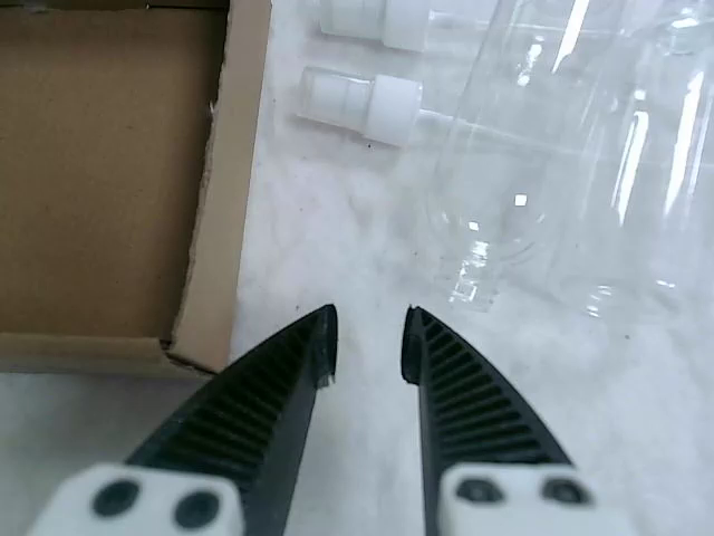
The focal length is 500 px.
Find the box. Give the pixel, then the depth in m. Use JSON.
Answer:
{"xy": [102, 168], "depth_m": 0.185}

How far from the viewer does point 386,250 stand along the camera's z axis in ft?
0.580

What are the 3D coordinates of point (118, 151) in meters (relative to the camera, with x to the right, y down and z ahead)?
(-0.092, -0.043, 0.187)

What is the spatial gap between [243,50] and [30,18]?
11.1 centimetres

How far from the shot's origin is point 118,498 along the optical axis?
6.9cm

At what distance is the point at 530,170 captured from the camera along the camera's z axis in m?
0.187

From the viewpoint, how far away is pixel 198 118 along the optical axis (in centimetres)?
19.1

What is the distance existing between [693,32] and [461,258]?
0.469 feet

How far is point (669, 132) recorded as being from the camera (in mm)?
192

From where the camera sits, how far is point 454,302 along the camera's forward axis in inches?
6.72

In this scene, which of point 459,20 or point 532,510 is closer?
point 532,510

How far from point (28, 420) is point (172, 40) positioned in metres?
0.149

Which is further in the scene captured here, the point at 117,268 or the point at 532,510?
the point at 117,268

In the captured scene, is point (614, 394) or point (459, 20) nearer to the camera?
point (614, 394)

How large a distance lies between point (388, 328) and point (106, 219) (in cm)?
10.7

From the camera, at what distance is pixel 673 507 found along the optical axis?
5.90 inches

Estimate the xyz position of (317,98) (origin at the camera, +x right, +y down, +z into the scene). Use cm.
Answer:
(-1.8, -6.2, 18.3)

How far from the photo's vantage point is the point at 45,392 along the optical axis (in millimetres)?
161
